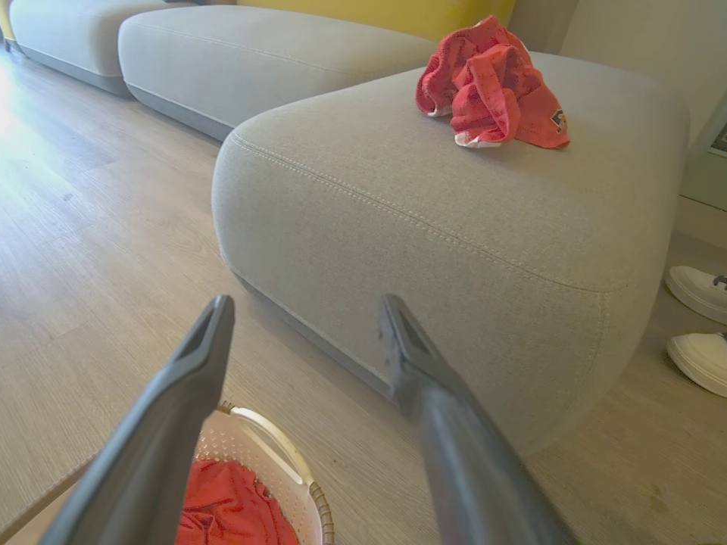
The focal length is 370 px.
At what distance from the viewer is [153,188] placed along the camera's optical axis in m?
0.97

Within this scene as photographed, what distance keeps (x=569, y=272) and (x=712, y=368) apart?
1.957 feet

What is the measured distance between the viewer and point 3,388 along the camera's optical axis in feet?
1.64

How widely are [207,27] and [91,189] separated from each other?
0.59 m

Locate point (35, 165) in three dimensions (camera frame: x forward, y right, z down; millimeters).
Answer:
(980, -987, -323)

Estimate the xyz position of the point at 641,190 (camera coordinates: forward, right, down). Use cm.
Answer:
(44.6, 31.2, -9.3)

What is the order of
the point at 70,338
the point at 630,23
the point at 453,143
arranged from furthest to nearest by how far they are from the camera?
the point at 630,23 → the point at 70,338 → the point at 453,143

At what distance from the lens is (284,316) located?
1.998ft

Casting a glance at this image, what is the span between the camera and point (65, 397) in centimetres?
51.2

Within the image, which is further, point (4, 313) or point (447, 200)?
point (4, 313)

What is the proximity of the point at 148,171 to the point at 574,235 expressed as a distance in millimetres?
1102

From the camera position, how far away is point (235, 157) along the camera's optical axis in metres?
0.50

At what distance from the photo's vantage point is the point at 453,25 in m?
1.09

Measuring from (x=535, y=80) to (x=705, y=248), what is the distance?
1064 mm

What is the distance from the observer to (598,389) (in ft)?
1.26

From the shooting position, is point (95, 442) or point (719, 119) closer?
point (95, 442)

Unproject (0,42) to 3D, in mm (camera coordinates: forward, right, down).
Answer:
(1972, -2313, -1484)

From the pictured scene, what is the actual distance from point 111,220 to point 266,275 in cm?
57.5

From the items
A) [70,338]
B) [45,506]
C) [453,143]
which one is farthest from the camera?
[70,338]

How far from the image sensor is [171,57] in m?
1.08

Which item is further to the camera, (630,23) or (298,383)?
(630,23)

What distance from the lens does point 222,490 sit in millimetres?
409

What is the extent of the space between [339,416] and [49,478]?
0.40m
